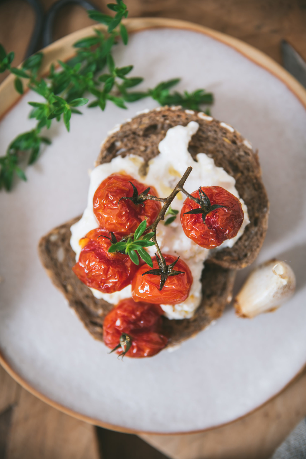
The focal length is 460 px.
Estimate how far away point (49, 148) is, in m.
0.28
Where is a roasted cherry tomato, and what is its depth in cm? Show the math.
Location: (123, 207)
Endpoints: (94, 196), (157, 215)
Size in the image = sqrt((157 - 94)^2 + (215 - 196)^2) = 66 px
True size: about 3.0 cm
Distance from the camera = focal length * true size / size in the image = 460 * 3.0 / 66 = 20.9 cm
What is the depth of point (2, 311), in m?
0.28
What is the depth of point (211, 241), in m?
0.20
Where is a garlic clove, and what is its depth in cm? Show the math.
Location: (265, 289)
Endpoints: (236, 314), (290, 267)
Size in the image = sqrt((290 - 236)^2 + (314 - 267)^2) = 72 px
True size: about 4.0 cm
Distance from the camera = focal length * true size / size in the image = 460 * 4.0 / 72 = 25.6 cm
